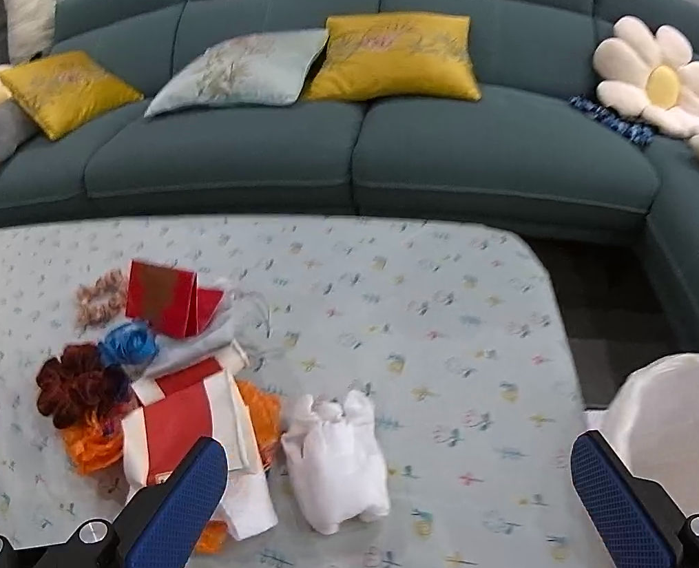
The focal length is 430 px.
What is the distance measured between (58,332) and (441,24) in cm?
118.3

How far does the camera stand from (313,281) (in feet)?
1.453

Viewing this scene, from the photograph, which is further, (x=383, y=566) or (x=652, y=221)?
(x=652, y=221)

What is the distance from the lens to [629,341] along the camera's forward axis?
0.916 metres

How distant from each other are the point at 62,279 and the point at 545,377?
0.575 meters

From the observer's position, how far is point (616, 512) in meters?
0.074

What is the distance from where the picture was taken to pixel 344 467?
0.258m

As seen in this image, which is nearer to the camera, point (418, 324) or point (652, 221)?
point (418, 324)

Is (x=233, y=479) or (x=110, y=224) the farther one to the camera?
(x=110, y=224)

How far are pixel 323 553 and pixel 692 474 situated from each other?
42.6cm

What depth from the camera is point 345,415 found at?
312 mm

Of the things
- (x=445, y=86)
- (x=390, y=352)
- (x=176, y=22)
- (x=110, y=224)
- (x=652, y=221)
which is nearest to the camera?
(x=390, y=352)

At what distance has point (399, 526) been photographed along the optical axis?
0.252 m

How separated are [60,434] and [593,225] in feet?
3.372

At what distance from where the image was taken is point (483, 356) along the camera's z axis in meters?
0.358

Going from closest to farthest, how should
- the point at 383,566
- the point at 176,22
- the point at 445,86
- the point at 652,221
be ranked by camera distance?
1. the point at 383,566
2. the point at 652,221
3. the point at 445,86
4. the point at 176,22

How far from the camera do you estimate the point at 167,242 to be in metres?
0.514

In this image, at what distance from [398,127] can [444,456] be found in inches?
29.78

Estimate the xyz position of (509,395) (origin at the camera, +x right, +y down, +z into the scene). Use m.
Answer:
(0.131, 0.091, 0.326)

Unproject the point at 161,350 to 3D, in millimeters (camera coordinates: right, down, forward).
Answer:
(-150, 49, 312)

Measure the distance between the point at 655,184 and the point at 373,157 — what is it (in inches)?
25.68

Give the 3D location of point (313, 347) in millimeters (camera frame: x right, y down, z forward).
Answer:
(-33, 56, 376)

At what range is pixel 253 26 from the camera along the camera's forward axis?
121.2 centimetres
